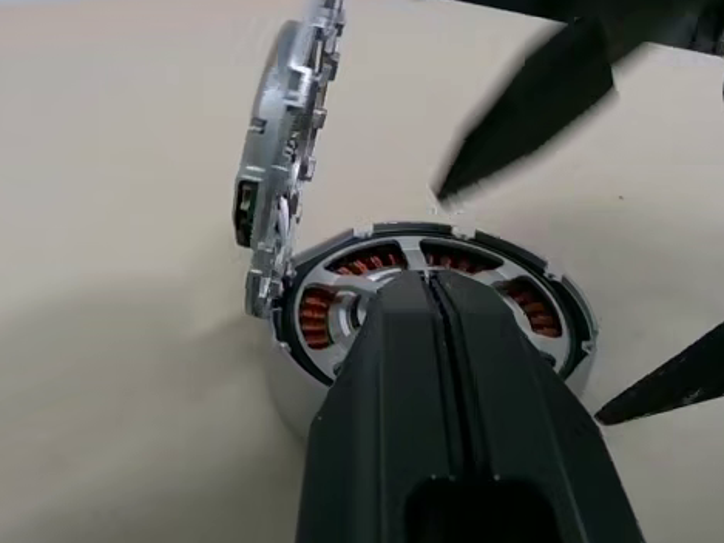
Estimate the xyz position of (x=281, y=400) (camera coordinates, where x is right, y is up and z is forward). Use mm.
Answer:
(-20, -32, 153)

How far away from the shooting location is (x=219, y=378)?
0.546 ft

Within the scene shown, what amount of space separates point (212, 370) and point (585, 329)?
0.329ft

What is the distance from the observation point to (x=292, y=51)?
11.6 cm

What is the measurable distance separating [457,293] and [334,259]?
91mm

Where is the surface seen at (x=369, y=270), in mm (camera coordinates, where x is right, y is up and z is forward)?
(2, 0, 170)

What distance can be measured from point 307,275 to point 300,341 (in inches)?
0.93

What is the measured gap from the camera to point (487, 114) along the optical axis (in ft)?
0.47

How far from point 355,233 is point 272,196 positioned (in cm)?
6.0

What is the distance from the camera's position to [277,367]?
0.489 feet

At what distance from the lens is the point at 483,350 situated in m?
0.07

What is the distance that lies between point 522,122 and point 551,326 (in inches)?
2.09

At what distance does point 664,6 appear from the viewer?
13.6 centimetres

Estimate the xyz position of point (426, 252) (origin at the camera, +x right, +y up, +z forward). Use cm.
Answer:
(1.9, 0.6, 18.2)

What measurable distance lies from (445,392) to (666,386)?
0.08m

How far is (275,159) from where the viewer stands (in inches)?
4.60

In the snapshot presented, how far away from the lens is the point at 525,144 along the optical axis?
150mm

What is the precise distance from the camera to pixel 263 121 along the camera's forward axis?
0.12 m

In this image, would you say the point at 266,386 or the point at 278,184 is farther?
the point at 266,386
